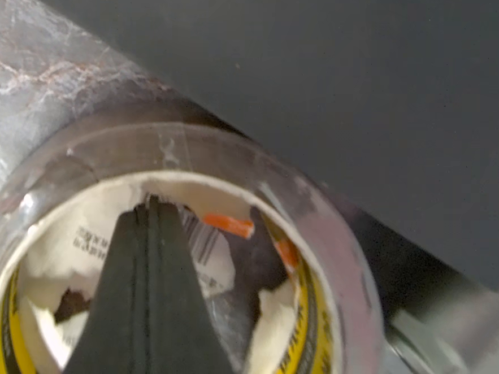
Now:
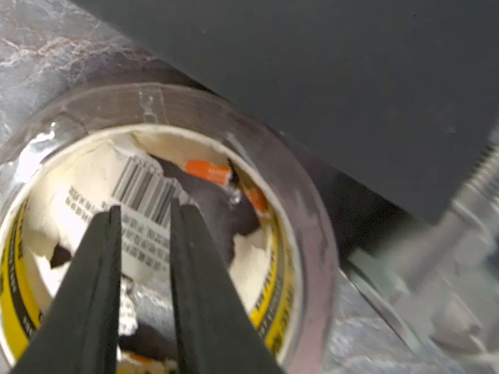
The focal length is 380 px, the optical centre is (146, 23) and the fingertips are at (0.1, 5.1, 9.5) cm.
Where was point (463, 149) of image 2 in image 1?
out of view
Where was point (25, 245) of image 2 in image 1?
[22, 297]
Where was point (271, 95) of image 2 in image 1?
[312, 139]
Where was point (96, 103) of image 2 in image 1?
[109, 145]
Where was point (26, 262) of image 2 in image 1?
[22, 317]
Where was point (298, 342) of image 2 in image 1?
out of view
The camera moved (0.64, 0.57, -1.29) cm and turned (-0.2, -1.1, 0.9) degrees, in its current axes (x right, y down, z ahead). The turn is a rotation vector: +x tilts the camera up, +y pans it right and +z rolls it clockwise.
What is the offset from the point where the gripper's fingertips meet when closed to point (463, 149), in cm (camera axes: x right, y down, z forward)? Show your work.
In image 1: out of view, so can't triangulate
Estimated depth ≈ 9.1 cm
Right of the camera ≈ 7.6 cm
Down from the camera ≈ 2.8 cm
Offset = (right, down, depth) - fingertips = (7.6, 2.8, 9.1) - (0.1, 5.1, 9.5) = (7.5, -2.3, -0.4) cm
Between the fingers? no
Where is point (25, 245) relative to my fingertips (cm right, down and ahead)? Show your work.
In image 1: (22, 297)
Lens distortion: small
Corrected for the turn = (22, 297) rotated by (0.2, 1.1, -0.9) degrees = (35, 295)
Disparity in y = 295 - 245 = 50 px
Pixels from centre = 295 - 23 = 272 px
Depth = (focal length × move down - pixels from centre × move ahead) / disparity = (380 × 0.57 - 272 × (-1.29)) / 50 = (216.6 - (-350.88)) / 50 = 567.48 / 50 = 11.3 cm
Right of the camera ≈ -3.6 cm
Down from the camera ≈ 6.1 cm
Offset = (right, down, depth) - fingertips = (-3.6, 6.1, 11.3) - (0.1, 5.1, 9.5) = (-3.7, 1.0, 1.8) cm
Between the fingers? no
